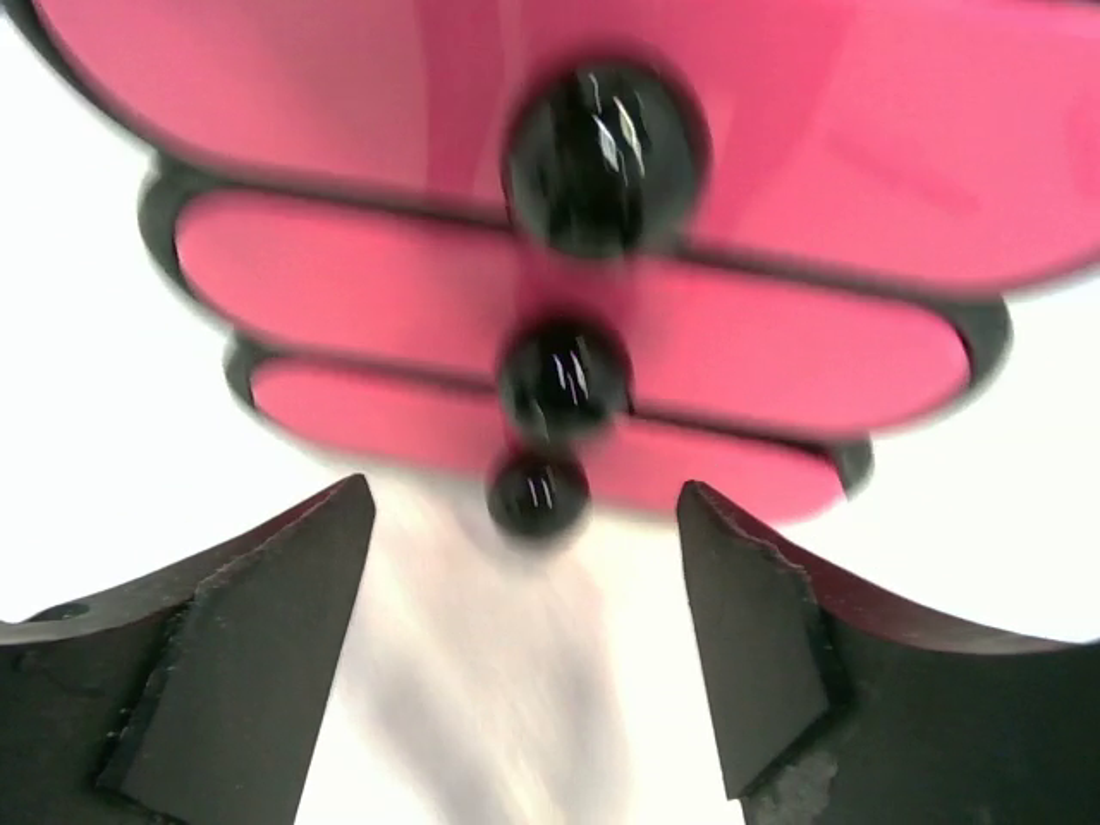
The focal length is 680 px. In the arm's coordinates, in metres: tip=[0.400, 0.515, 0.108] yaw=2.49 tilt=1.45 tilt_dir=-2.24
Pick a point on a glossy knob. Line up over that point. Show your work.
Glossy knob: pixel (605, 150)
Where the gripper would land: (505, 602)
Gap right in the picture ≈ 0.004 m
Gap up in the picture ≈ 0.011 m
Picture right, in the arm's axes = (cos(yaw), sin(yaw)) = (cos(2.49), sin(2.49)) = (-0.795, 0.606)
Picture up, in the arm's axes = (-sin(yaw), cos(yaw)) = (-0.606, -0.795)
Move = gap right · picture right + gap up · picture up = 0.004 · (-0.795, 0.606) + 0.011 · (-0.606, -0.795) = (-0.010, -0.006) m
New position = tip + move = (0.400, 0.515) + (-0.010, -0.006) = (0.390, 0.509) m
Distance to move = √((-0.010)² + (-0.006)²) = 0.012 m
Lined up already (within 0.02 m)? 0.012 < 0.02, so yes
